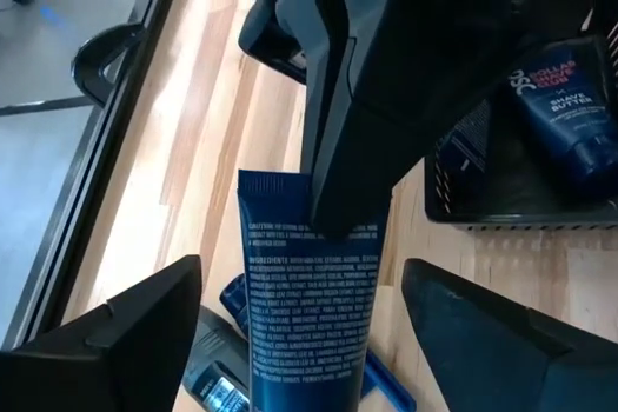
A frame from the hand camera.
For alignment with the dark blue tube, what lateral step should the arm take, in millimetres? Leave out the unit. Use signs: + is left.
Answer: -2
